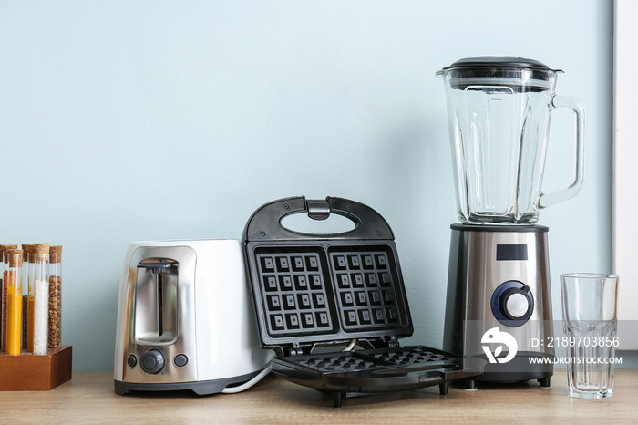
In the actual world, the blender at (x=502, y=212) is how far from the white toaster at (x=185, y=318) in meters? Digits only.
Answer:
0.40
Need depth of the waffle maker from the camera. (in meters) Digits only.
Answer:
1.20
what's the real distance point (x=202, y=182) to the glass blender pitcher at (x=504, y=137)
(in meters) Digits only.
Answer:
0.38
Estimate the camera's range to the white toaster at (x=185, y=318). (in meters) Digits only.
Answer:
1.12
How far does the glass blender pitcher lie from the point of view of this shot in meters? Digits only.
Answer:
1.22
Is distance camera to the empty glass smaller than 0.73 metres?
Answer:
Nope
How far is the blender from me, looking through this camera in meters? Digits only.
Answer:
1.23
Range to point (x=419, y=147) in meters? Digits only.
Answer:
1.31
